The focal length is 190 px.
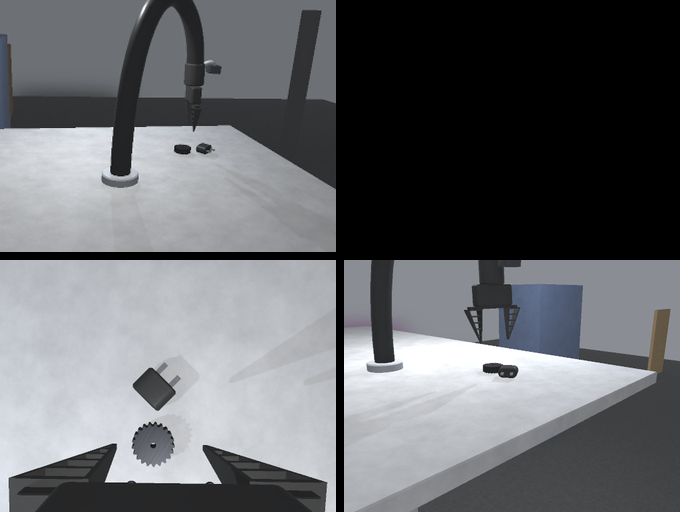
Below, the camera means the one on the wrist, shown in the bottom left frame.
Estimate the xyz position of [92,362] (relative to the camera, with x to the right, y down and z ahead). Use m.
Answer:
(-0.098, -0.029, 0.237)

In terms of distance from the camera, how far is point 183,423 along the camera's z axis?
24.7 cm

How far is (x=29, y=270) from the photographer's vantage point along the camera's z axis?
0.232 m

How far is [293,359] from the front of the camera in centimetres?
26.0

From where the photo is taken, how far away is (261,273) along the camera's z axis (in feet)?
0.844

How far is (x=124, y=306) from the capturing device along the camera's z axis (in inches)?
9.51

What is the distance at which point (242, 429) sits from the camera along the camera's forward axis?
0.253 meters

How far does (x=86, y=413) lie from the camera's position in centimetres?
23.6

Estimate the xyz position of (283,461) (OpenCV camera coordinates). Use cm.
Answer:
(14.6, 9.8, 25.8)

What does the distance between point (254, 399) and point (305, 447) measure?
0.296ft

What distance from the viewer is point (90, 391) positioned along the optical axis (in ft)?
0.777

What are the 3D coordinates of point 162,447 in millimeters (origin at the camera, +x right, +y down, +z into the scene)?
(-8, 75, 228)

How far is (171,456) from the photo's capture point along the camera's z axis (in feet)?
0.804
